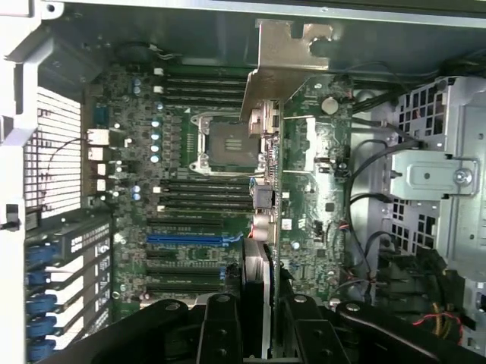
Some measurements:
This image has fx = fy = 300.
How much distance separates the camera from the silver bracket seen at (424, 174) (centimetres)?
About 29 cm.
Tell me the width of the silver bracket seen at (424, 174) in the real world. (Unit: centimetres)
About 5 cm.
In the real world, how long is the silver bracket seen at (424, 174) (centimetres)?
About 9 cm.
